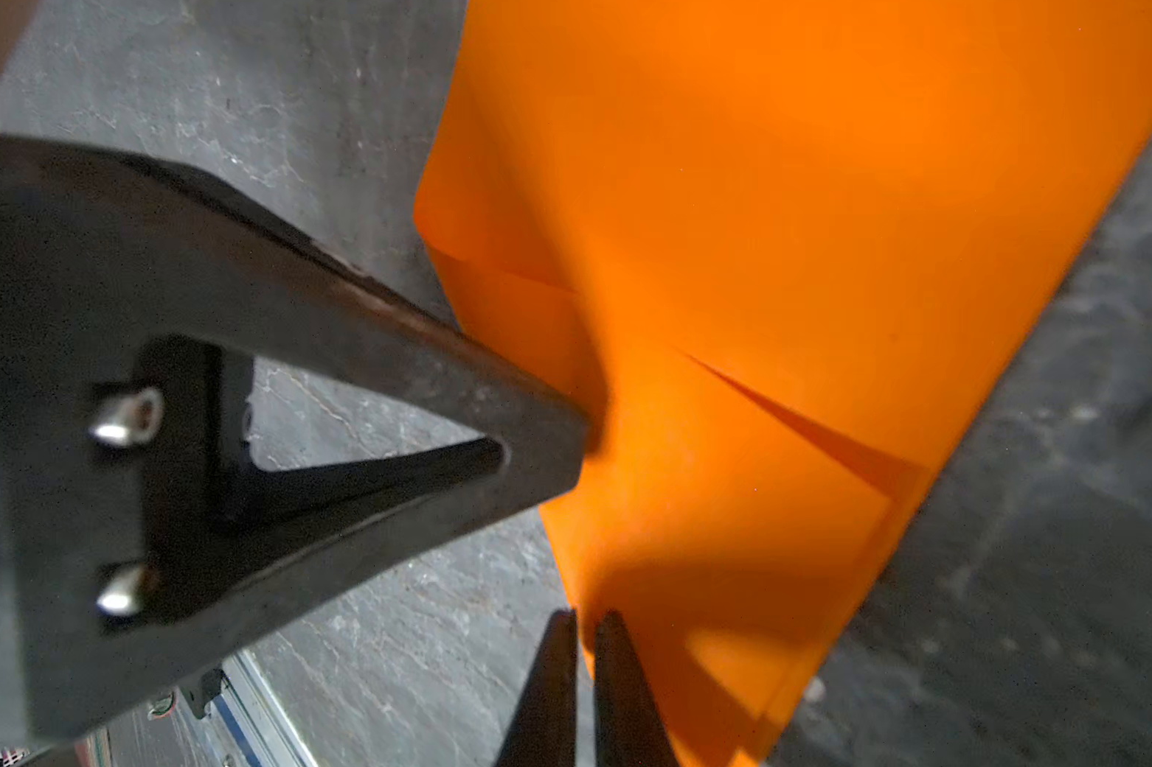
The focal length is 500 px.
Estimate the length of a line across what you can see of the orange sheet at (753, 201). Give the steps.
Physical size: about 9.9 cm
Endpoints: (467, 24), (1007, 359)
Size in pixels = sqrt((1007 - 467)^2 + (359 - 24)^2) = 635 px
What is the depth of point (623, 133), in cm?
7.9
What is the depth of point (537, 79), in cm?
8.7
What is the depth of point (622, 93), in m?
0.08
